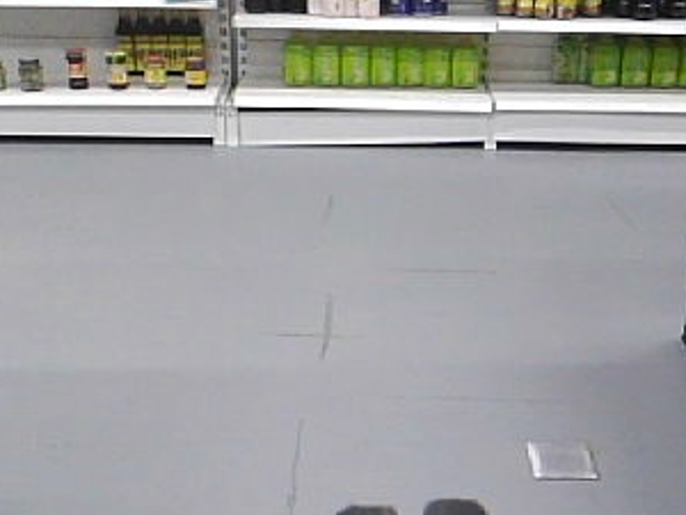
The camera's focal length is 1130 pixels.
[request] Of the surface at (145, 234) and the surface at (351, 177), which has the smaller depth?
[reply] surface at (145, 234)
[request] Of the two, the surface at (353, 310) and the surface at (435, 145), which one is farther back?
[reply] surface at (435, 145)
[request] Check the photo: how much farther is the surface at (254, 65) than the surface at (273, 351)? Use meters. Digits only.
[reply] 1.74
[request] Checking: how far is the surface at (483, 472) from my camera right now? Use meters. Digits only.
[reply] 1.95
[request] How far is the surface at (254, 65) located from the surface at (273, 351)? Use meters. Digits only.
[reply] 1.96
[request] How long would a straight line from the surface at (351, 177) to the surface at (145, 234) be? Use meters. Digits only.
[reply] 0.78
